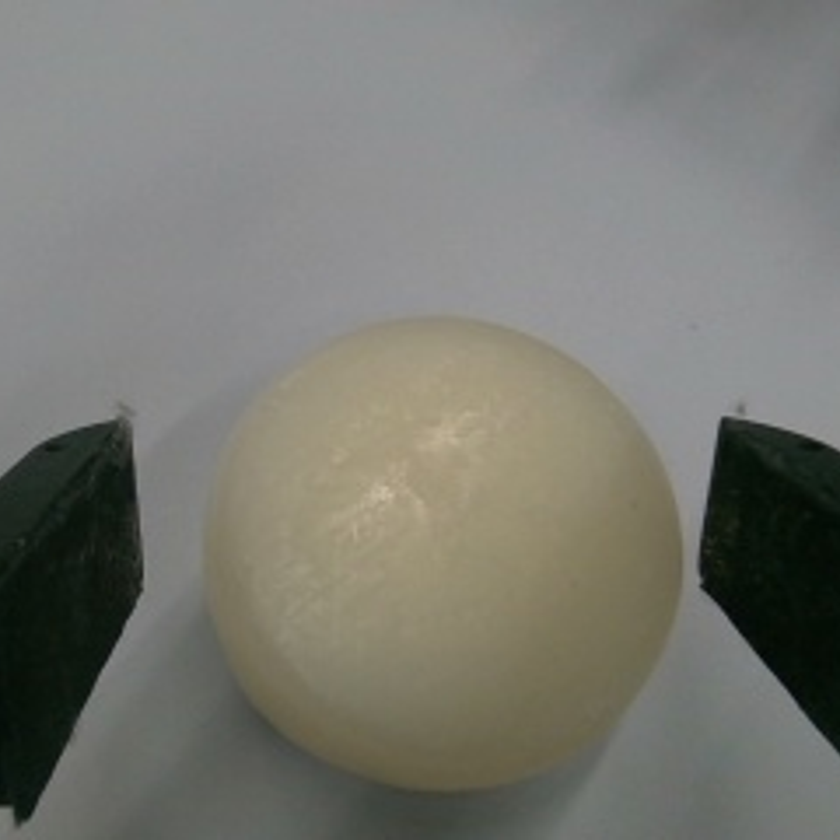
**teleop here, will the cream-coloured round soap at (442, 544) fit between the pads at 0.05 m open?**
no

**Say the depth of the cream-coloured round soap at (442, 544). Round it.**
4 in

